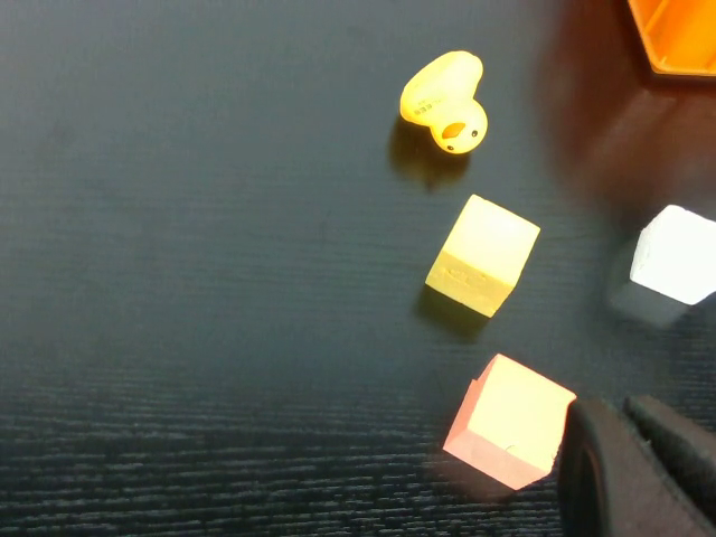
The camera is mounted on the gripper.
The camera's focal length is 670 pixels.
- Calculate the distance from the point at (84, 52) to the point at (403, 22). (in centimeters)
- 18.8 cm or so.
- Give the depth of the point at (84, 52) relative to the camera. (in centimeters)
- Estimated at 37.6 cm.
- how far away is the point at (258, 107) from the camera in this shot
(in centimeters)
- Depth: 37.5 cm.
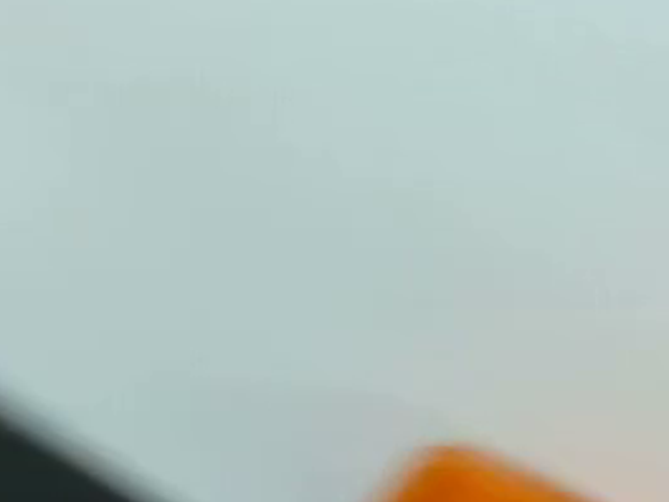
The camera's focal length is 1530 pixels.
- Calculate the distance from the point at (358, 1) to the point at (171, 29). (in centimeters)
- 6.6 cm or so.
- Give the depth of the point at (247, 110) relative to the camera. (in centimeters)
- Estimated at 42.8 cm.
- how far away is the point at (409, 82) from the camera in this shot
(in centimeters)
- Depth: 39.1 cm.
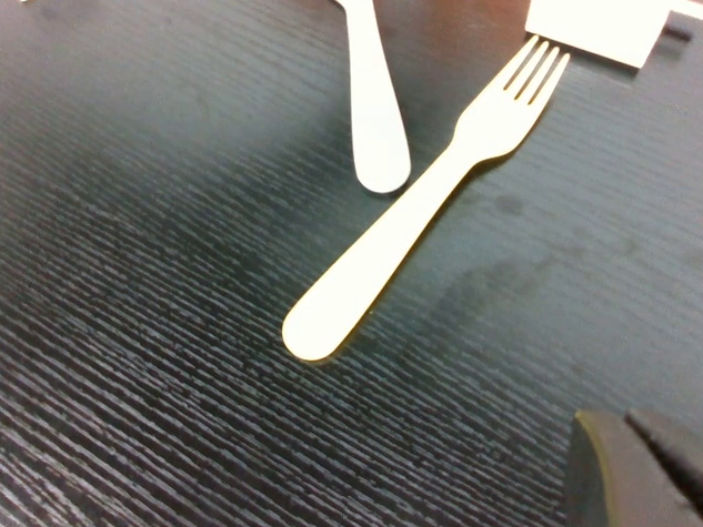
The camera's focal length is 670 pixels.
- Calculate the distance from the point at (308, 72) to the point at (41, 273). (in centimeters)
- 14.6 cm or so.
- Give the depth of the point at (438, 479) relative to the camera. (in centimeters)
- Estimated at 24.4 cm.
- how far away is the point at (41, 273) from the camera in this shot
(in centimeters)
- Depth: 28.5 cm.
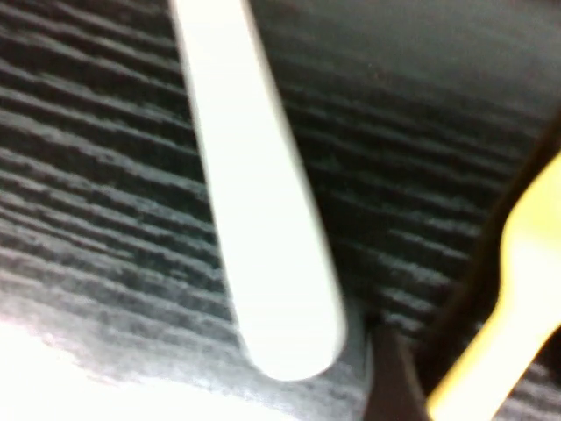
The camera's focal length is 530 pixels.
- Calculate the distance from the point at (162, 109) to the point at (208, 294). (in centimeters)
- 4.3 cm or so.
- Give the depth of the point at (391, 87) relative to the camera. (in centimeters)
- Estimated at 11.8 cm.
- how far away is the point at (208, 294) from the camera in this shot
(in centimeters)
- Depth: 12.5 cm.
